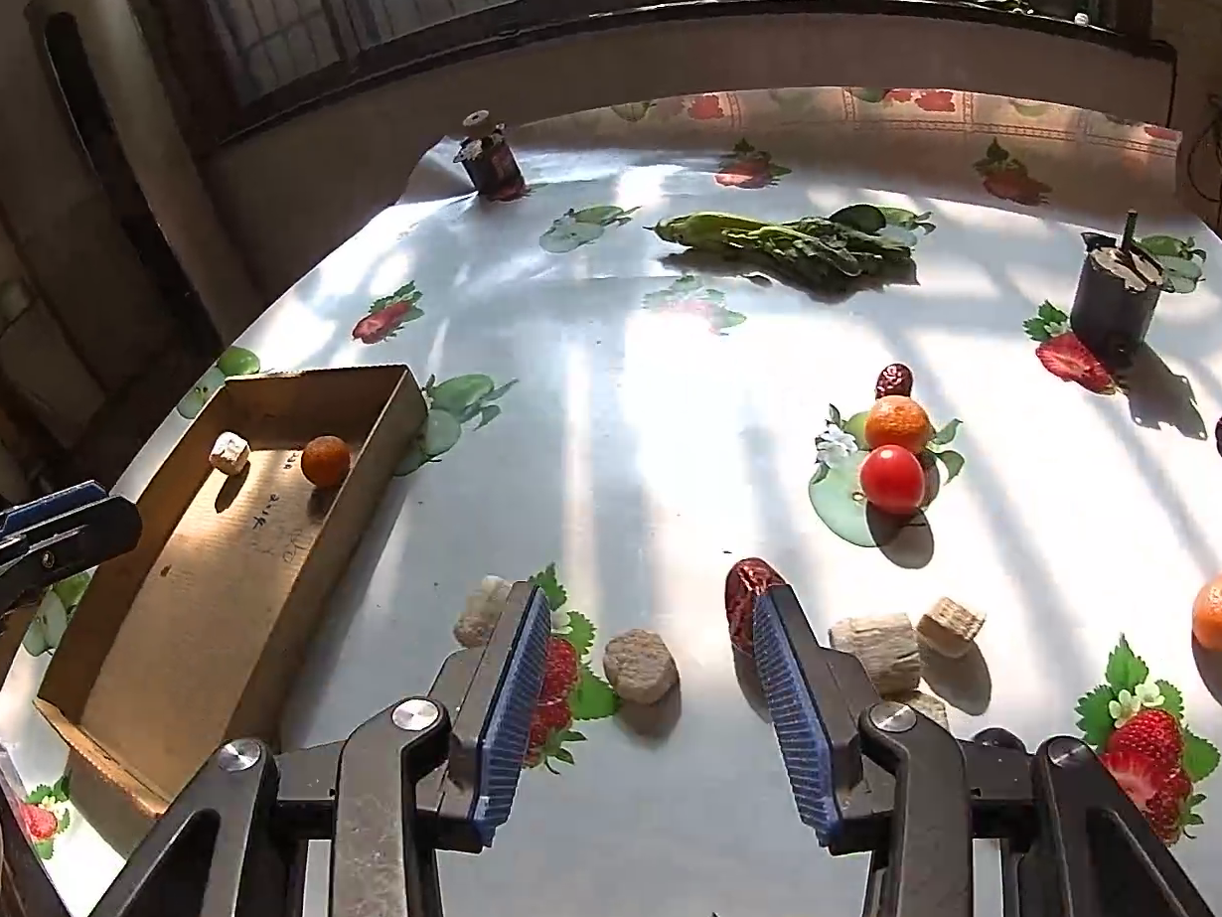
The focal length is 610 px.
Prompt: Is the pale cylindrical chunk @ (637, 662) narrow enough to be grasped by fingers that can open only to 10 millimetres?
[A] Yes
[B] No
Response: B

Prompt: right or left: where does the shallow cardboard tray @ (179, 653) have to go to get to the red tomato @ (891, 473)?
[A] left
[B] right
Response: B

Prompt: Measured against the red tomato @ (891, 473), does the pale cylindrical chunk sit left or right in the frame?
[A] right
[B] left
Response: B

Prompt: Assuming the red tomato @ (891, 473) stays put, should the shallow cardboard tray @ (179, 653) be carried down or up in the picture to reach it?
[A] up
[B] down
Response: A

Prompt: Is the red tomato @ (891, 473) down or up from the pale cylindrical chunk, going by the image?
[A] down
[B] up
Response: B

